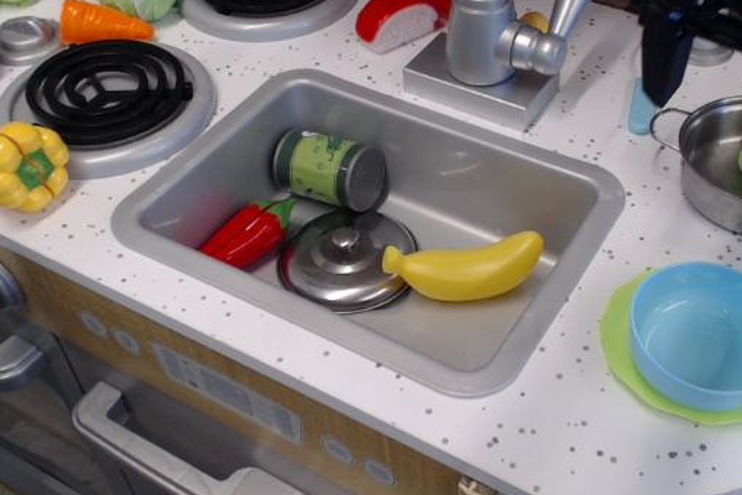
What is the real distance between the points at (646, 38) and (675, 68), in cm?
3.1
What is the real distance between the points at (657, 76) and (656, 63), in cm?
0.7
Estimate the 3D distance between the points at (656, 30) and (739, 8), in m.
0.040
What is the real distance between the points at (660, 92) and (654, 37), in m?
0.033
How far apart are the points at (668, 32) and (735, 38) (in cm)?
2.9
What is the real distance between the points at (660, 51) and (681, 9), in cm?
2.0
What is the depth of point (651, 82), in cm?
41.5
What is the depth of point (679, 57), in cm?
42.2
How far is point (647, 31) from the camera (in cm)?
39.8
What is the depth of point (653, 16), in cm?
39.2
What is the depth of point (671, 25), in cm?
38.9
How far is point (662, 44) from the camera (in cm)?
39.8
